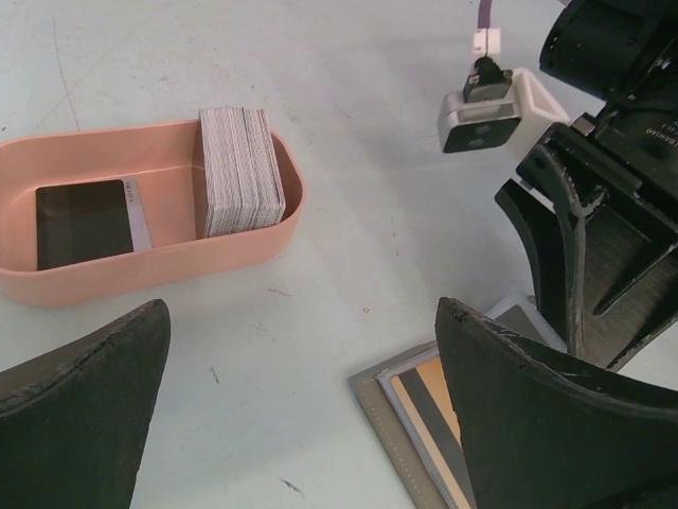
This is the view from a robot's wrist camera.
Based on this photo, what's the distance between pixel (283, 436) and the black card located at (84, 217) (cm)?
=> 18.3 cm
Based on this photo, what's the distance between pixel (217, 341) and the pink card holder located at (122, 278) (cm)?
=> 6.5 cm
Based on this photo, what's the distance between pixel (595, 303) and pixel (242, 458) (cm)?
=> 19.1 cm
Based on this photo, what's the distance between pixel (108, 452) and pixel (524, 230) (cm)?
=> 25.1 cm
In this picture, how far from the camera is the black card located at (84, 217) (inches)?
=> 11.0 in
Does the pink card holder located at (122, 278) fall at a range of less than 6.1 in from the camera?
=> No
